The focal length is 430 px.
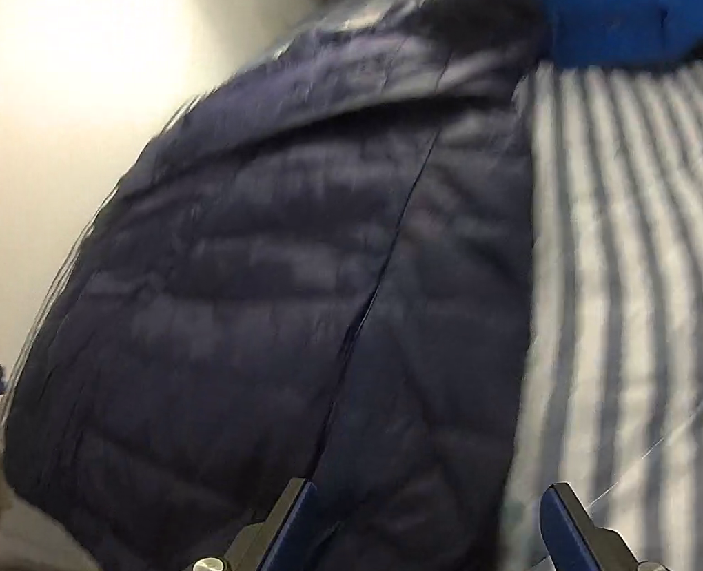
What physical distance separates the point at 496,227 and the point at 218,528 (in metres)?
0.203

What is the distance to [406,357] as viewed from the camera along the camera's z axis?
0.583 ft

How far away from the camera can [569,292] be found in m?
0.188

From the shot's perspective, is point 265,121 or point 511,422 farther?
point 265,121

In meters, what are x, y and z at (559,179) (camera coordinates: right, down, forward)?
(0.124, -0.071, 0.236)

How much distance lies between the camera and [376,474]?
5.94 inches

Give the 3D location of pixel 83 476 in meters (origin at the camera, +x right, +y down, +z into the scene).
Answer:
(-0.184, 0.112, 0.220)

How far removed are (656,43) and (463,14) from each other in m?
0.179

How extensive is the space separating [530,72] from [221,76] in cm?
72.5

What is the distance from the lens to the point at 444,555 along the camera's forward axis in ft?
0.421

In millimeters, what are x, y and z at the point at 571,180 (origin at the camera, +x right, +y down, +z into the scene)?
(130, -70, 231)

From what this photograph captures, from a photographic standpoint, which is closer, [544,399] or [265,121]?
[544,399]

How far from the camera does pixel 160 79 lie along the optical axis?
0.700 m

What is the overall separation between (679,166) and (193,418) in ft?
1.056

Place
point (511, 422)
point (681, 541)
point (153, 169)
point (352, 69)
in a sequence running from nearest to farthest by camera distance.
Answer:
point (681, 541) → point (511, 422) → point (352, 69) → point (153, 169)

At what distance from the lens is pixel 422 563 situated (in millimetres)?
129

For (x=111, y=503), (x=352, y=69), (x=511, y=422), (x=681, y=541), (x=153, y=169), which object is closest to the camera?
(x=681, y=541)

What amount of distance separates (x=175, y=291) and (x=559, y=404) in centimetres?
26.4

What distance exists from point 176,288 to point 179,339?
0.058 metres

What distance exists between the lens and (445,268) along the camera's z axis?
0.656ft

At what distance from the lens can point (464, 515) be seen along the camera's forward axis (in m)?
0.135

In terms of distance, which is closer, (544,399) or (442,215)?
(544,399)

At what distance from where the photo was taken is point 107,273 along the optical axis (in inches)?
15.76
